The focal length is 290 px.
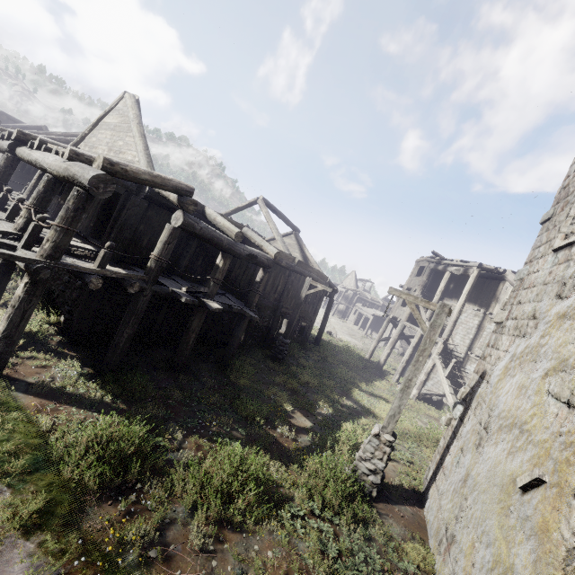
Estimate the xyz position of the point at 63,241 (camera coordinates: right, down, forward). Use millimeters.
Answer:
(-5025, -1037, 6445)

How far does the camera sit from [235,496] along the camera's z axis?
217 inches

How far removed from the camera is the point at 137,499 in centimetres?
492

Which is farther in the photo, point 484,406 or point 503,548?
point 484,406

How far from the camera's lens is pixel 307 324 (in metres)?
20.8

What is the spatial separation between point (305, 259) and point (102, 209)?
1431cm

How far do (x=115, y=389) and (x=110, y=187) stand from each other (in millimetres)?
4940

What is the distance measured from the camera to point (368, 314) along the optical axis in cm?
3881

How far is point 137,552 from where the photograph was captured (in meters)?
3.87

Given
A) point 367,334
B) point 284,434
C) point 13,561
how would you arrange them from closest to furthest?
point 13,561 < point 284,434 < point 367,334

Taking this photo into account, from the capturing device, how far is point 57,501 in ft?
13.6

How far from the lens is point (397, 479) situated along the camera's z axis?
323 inches

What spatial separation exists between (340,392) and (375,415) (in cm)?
211

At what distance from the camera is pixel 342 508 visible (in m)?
6.12

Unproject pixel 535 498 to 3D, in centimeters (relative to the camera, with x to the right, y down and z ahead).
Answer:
(313, 265, 362)

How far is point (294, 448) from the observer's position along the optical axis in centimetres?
816

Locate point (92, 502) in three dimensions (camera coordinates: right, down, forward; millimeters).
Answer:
(-3082, 3409, 4555)

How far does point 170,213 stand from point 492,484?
36.6 feet

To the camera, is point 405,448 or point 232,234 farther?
point 405,448

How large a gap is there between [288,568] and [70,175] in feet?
29.5

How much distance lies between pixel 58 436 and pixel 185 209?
6.03 metres

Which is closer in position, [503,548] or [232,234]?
[503,548]

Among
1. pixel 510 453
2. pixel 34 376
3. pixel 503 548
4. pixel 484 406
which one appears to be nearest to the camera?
pixel 503 548
